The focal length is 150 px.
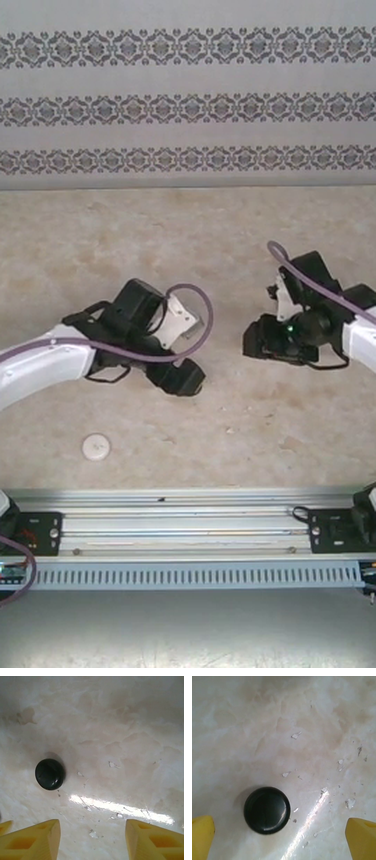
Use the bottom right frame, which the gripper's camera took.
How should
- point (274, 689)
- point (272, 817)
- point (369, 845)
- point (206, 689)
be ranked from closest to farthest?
point (369, 845) < point (272, 817) < point (206, 689) < point (274, 689)

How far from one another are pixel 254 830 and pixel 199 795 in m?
0.067

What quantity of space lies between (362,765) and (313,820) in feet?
0.357

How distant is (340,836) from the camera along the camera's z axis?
19.1cm

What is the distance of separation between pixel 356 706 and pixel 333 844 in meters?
0.202

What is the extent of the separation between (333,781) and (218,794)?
0.466ft

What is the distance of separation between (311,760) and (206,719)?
0.134 meters

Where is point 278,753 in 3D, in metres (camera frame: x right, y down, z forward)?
(-0.006, -0.017, 0.185)

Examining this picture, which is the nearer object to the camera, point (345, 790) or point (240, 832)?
point (240, 832)

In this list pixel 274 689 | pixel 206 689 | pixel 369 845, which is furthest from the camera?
pixel 274 689

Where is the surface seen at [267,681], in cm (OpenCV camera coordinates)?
(-2.2, -11.3, 19.7)

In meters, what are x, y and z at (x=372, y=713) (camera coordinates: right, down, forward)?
(0.142, -0.086, 0.244)

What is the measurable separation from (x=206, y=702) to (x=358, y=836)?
19.2cm

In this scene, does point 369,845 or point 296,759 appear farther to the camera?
point 296,759

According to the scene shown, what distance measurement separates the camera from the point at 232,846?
153mm

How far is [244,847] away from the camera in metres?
0.156

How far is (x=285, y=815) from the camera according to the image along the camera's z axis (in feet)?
0.510

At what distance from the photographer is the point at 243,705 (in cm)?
18.2

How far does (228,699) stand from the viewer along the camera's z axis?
178 mm

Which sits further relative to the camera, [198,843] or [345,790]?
[345,790]

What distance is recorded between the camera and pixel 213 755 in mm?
162

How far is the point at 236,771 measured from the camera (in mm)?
167

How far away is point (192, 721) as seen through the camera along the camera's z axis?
162mm
